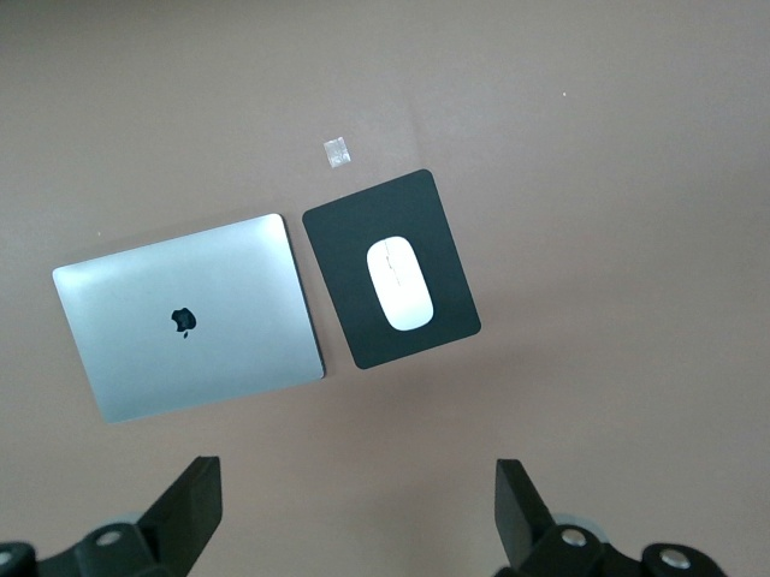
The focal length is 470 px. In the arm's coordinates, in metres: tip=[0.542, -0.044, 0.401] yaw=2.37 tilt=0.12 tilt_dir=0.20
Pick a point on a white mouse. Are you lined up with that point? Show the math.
White mouse: at (394, 267)
Going straight down, the gripper lands at: (404, 281)
Gap right in the picture: about -0.011 m
Gap up in the picture: about 0.017 m
Picture right, in the arm's axes = (cos(yaw), sin(yaw)) = (cos(2.37), sin(2.37)) = (-0.717, 0.697)
Picture up, in the arm's axes = (-sin(yaw), cos(yaw)) = (-0.697, -0.717)
Move = gap right * picture right + gap up * picture up = -0.011 * (-0.717, 0.697) + 0.017 * (-0.697, -0.717) = (-0.004, -0.020) m
New position = tip + move = (0.542, -0.044) + (-0.004, -0.020) = (0.538, -0.064) m
Distance to move = sqrt((-0.004)^2 + (-0.020)^2) = 0.02040 m
Lined up (within 0.02 m)? 0.02040 >= 0.02, so no
